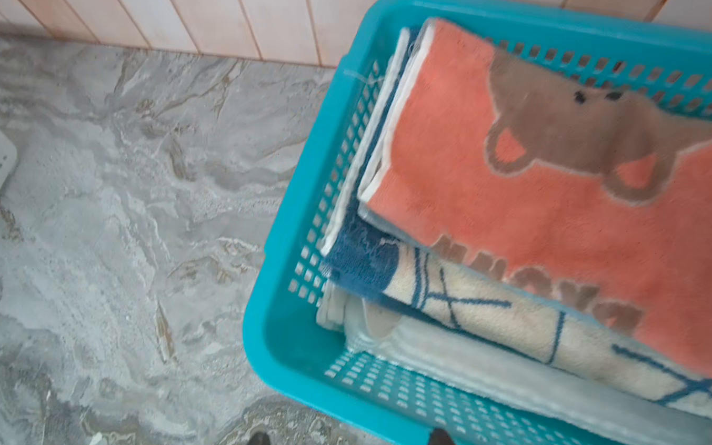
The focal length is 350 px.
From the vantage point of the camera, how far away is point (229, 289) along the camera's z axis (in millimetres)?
309

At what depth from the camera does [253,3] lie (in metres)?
0.350

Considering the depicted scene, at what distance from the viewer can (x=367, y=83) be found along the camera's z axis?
0.809ft

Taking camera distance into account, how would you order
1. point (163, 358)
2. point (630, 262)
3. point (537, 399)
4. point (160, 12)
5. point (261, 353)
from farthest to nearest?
1. point (160, 12)
2. point (163, 358)
3. point (537, 399)
4. point (630, 262)
5. point (261, 353)

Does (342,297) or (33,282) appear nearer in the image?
(342,297)

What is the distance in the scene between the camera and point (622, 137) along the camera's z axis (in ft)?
0.718

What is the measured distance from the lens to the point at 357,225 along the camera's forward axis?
0.228m

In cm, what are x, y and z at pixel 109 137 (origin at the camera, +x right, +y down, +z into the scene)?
(-26.7, -8.5, 38.3)

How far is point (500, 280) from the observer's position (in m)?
0.244

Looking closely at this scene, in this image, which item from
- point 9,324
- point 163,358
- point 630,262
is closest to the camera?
point 630,262

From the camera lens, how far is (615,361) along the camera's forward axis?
223mm

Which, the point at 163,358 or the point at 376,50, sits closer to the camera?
the point at 376,50

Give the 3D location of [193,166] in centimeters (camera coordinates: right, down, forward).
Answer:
(-16.4, -5.2, 35.8)

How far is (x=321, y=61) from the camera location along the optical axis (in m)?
0.390

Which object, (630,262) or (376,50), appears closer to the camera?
(630,262)

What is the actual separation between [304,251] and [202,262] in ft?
0.500

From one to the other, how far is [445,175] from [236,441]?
0.246m

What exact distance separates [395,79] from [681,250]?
0.191 meters

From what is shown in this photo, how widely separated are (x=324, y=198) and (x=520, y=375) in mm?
176

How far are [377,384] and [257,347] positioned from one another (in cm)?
7.3

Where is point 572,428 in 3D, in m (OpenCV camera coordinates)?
(0.148, 0.133, 0.236)

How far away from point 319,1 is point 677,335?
349 mm

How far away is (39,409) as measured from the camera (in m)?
0.290
